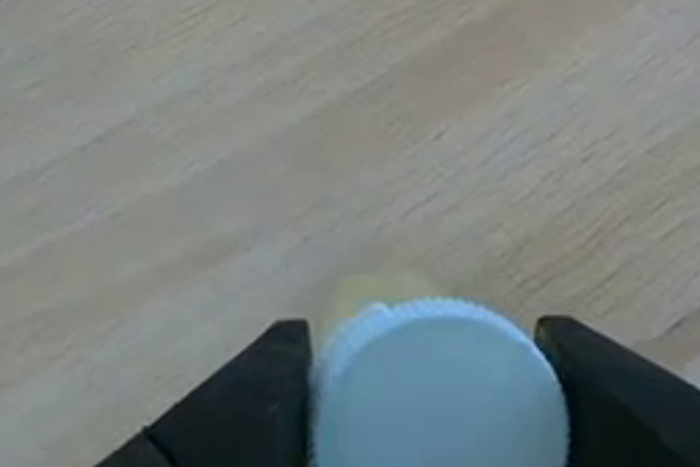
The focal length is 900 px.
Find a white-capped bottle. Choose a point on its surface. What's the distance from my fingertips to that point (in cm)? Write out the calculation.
Where the fingertips would meet: at (423, 361), depth ≈ 11.0 cm
White-capped bottle: at (435, 429), depth ≈ 8.8 cm
Ahead = object depth - fingertip depth = 8.8 - 11.0 = -2.2 cm
Right of the fingertips ≈ -0.1 cm
Down from the fingertips ≈ 0.3 cm
Total distance = sqrt(ahead^2 + right^2 + down^2) = sqrt((-2.2)^2 + (-0.1)^2 + 0.3^2) = 2.2 cm
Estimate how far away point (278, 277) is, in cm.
15.4
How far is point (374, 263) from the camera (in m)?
0.154
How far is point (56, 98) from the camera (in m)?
0.157
